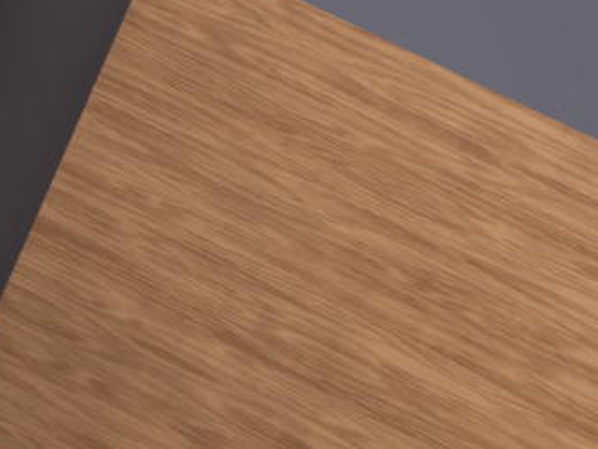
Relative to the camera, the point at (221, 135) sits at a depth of 91 cm.
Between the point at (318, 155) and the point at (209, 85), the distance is 13 cm.
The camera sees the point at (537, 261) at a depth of 93 cm.
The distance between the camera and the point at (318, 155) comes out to 91 cm.
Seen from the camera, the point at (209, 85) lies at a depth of 90 cm.
